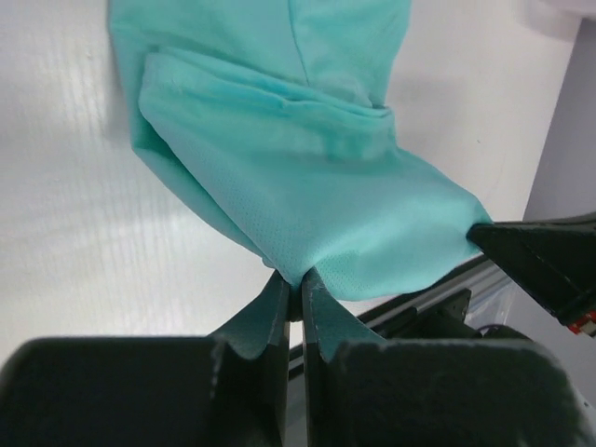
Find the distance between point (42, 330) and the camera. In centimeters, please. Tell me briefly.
21.6 cm, roughly.
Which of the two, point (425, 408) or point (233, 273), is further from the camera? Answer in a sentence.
Point (233, 273) is deeper.
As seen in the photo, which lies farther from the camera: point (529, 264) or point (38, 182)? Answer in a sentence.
It would be point (529, 264).
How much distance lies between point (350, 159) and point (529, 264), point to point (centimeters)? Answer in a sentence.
The distance is about 14.9 cm.
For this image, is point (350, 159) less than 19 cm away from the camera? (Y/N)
N
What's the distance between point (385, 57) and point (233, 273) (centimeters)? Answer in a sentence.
It's about 21.1 cm.
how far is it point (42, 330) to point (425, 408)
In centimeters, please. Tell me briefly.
Best guess: 24.8 cm.
